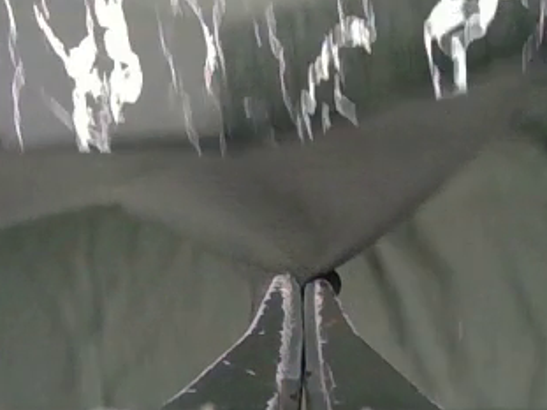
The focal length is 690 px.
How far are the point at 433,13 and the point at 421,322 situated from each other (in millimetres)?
145

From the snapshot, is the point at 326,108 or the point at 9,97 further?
the point at 9,97

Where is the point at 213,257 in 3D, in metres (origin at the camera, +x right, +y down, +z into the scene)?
(-0.033, 0.029, 0.387)

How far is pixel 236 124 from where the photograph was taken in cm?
36.8

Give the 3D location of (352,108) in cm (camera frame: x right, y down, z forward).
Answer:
(3.9, -4.7, 33.3)

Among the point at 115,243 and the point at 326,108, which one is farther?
the point at 115,243

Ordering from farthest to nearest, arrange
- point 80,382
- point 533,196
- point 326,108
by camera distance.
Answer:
point 80,382, point 326,108, point 533,196

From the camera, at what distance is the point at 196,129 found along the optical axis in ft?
1.251

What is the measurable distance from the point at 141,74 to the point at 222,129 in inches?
2.45

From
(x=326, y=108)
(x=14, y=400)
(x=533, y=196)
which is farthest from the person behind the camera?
(x=14, y=400)

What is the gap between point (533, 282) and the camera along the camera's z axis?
0.983ft

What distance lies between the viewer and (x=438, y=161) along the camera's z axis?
1.014ft

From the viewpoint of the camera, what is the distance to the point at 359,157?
32.1cm

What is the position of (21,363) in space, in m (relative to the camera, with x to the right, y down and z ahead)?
(-0.174, 0.110, 0.487)

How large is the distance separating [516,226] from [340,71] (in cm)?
11.0

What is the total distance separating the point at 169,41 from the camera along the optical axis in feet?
1.252

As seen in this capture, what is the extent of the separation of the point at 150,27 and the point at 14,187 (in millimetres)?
154

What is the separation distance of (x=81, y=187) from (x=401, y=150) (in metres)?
0.214

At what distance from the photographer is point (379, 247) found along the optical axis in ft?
1.095

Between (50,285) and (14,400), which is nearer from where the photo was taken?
(50,285)

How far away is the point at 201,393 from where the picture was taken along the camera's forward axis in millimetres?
87

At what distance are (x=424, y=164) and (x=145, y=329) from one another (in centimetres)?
20.8

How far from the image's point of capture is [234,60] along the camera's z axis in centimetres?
36.2
